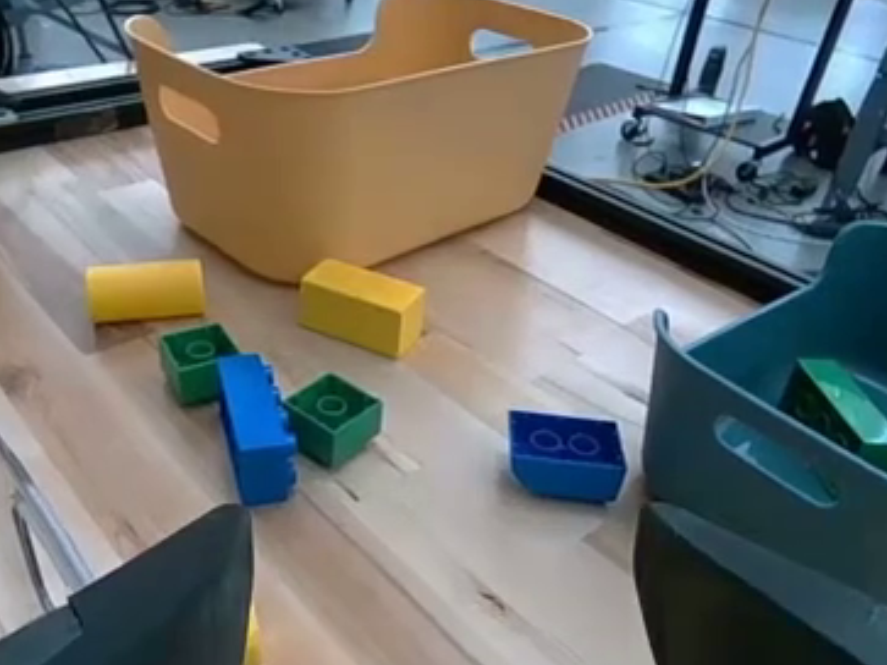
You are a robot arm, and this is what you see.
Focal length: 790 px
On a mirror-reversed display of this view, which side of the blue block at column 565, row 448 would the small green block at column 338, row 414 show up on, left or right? Right
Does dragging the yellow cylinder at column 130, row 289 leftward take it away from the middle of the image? Yes
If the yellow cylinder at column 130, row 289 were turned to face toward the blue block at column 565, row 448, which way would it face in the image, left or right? Right
